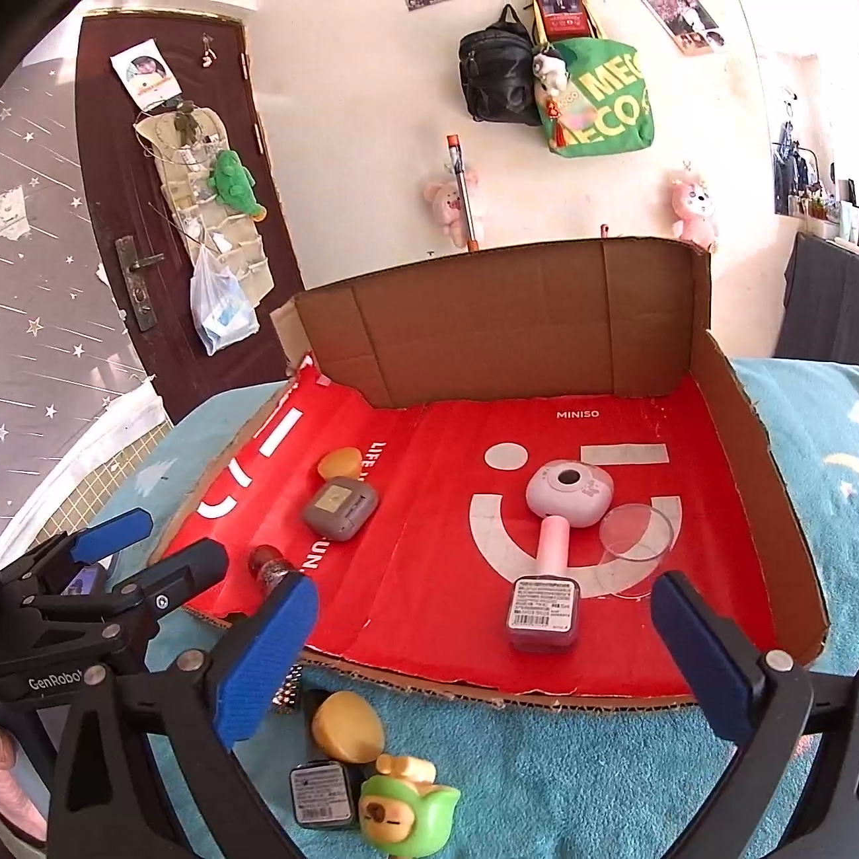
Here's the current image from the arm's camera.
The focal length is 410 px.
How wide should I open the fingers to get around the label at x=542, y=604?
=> 30 millimeters.
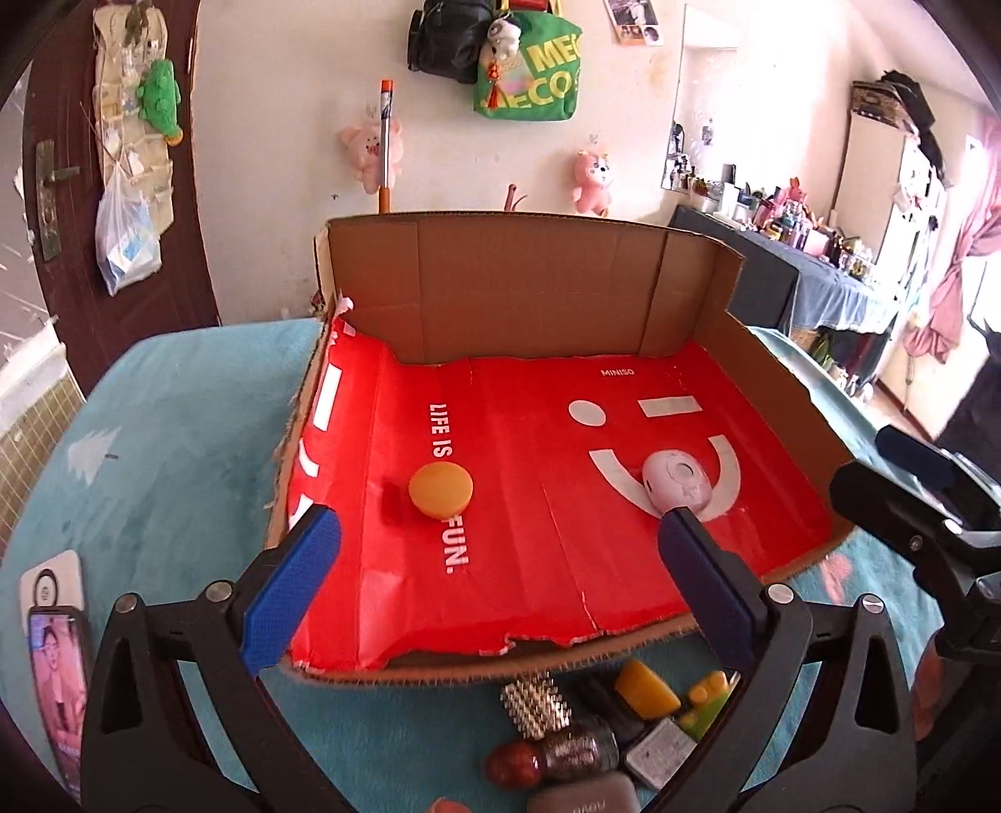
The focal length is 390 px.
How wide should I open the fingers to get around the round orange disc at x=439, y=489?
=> 38 millimeters.
